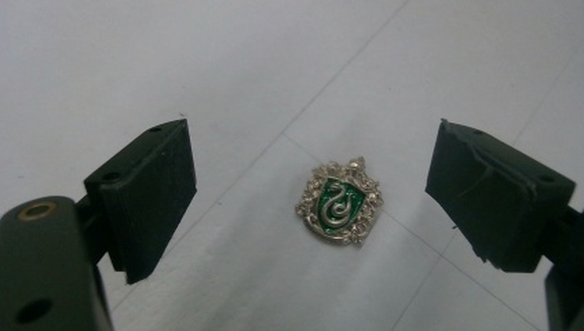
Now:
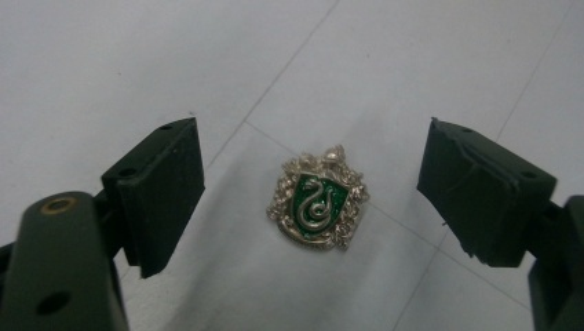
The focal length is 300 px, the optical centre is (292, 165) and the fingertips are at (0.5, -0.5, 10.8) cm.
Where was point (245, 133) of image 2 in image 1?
[282, 142]
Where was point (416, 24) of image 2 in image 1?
[432, 66]
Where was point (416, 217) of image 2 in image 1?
[423, 225]
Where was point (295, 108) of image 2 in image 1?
[325, 125]
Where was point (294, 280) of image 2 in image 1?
[313, 269]
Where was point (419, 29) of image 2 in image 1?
[434, 70]
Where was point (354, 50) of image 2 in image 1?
[378, 83]
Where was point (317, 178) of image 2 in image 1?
[340, 182]
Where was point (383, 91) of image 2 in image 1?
[401, 118]
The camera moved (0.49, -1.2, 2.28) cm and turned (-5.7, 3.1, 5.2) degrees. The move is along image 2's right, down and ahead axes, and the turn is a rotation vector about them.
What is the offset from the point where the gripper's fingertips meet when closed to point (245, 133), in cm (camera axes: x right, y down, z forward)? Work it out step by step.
Same point in image 1: (282, 142)
Lens distortion: small
With the camera's turn undone = (282, 142) rotated by (5.7, -3.1, -5.2) degrees = (262, 113)
Shift in y = 113 - 133 = -20 px
Pixels from centre = 113 - 165 = -52 px
Depth = (focal length * move down - pixels from centre * move ahead) / shift = (300 * (-1.2) - (-52) * 2.28) / (-20) = (-360 - (-118.56)) / (-20) = -241.44 / (-20) = 12.1 cm
Right of the camera = (x - centre x) * depth / focal length = (245 - 292) * 12.1 / 300 = -1.9 cm
Down from the camera = (y - centre y) * depth / focal length = (133 - 165) * 12.1 / 300 = -1.3 cm
From the fingertips = (right, down, depth) - fingertips = (-1.9, -1.3, 12.1) - (0.5, -0.5, 10.8) = (-2.4, -0.8, 1.3) cm
Between the fingers? no
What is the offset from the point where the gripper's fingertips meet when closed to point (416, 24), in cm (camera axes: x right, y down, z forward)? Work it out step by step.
Same point in image 1: (432, 66)
Lens distortion: small
With the camera's turn undone = (432, 66) rotated by (5.7, -3.1, -5.2) degrees = (407, 22)
Shift in x = 407 - 416 = -9 px, too small to triangulate
Estimated depth: about 14.0 cm
Right of the camera: about 5.9 cm
Down from the camera: about -6.7 cm
From the fingertips = (right, down, depth) - fingertips = (5.9, -6.7, 14.0) - (0.5, -0.5, 10.8) = (5.4, -6.2, 3.2) cm
Between the fingers? no
